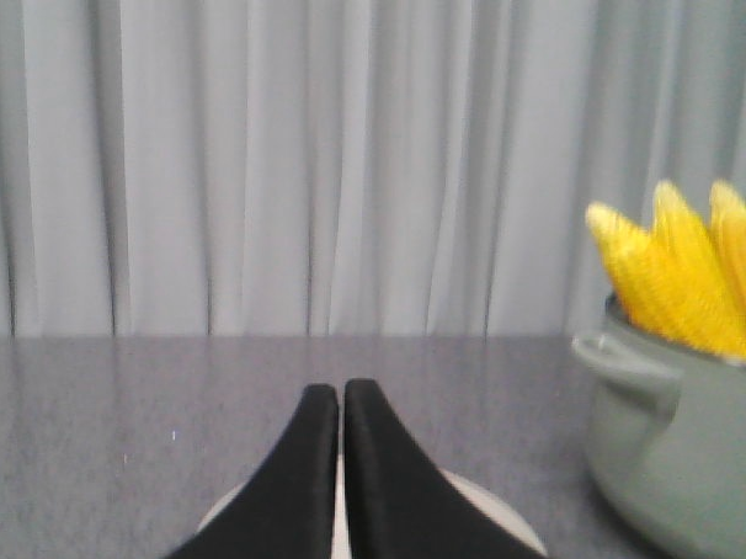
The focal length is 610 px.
To line up with the grey-green lidless pot, the gripper must shift right.
The gripper's remaining advance to be level with the grey-green lidless pot is 7in.
